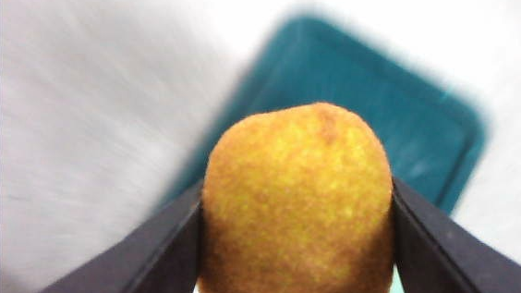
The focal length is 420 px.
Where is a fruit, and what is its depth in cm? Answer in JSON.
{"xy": [296, 238], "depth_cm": 9.2}
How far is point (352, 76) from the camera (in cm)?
30.3
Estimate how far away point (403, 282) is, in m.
0.106
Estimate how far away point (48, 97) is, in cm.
29.4
